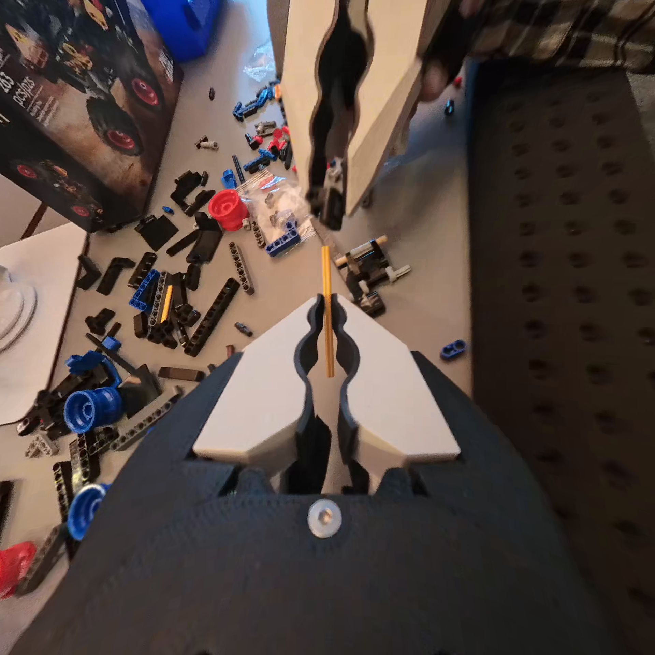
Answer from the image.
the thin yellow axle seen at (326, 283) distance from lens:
142 mm
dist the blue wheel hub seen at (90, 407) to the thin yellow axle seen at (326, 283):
212 mm
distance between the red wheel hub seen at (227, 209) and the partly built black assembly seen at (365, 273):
147 mm
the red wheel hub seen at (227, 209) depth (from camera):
251 mm
